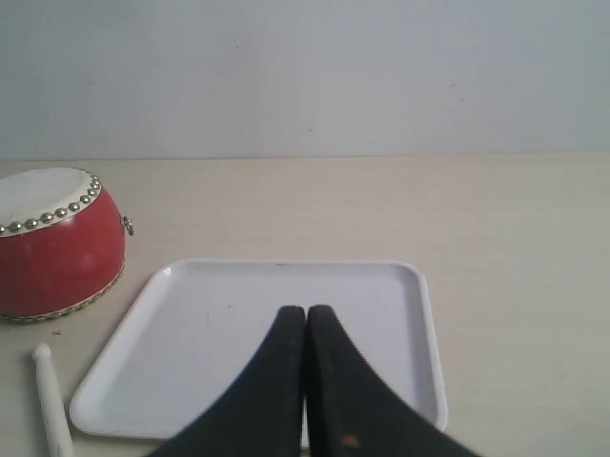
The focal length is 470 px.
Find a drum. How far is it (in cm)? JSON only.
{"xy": [57, 248], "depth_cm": 39.3}
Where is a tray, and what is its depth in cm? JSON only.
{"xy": [239, 325], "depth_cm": 40.0}
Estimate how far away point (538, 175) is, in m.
0.586
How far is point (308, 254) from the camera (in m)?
0.481
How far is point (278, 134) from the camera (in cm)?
68.1
